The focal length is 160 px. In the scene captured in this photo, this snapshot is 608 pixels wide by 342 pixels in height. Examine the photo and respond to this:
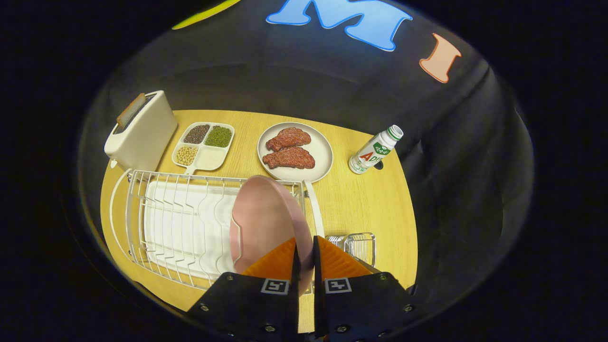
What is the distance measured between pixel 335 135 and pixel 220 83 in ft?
1.445

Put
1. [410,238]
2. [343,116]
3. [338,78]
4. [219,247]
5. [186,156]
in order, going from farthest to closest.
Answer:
1. [343,116]
2. [410,238]
3. [338,78]
4. [186,156]
5. [219,247]

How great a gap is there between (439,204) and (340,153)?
23.81 inches

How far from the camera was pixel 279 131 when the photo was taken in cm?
42.2

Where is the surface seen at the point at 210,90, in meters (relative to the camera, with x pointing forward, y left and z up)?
(0.351, 0.315, 0.319)

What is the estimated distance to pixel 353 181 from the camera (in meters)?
0.444

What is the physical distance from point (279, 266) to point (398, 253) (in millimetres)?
442

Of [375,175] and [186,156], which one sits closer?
[186,156]

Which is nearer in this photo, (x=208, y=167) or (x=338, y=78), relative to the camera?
(x=208, y=167)

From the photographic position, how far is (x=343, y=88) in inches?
15.78

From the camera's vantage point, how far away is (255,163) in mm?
375

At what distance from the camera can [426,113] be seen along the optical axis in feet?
1.544

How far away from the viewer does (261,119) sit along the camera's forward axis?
17.98 inches

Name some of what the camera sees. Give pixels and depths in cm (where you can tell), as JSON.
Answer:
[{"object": "toaster", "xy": [142, 130]}, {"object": "counter", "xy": [370, 199], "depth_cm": 42.7}, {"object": "white wire dish rack", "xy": [156, 223]}, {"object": "pink plate", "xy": [263, 223]}, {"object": "small wire basket", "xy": [359, 244]}, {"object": "tilted bottle", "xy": [375, 149], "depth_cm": 34.9}]

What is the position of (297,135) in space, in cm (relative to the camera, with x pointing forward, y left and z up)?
(43.3, 3.1, 13.9)

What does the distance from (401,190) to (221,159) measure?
0.577 m

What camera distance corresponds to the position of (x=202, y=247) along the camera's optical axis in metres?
0.231

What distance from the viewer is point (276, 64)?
311mm
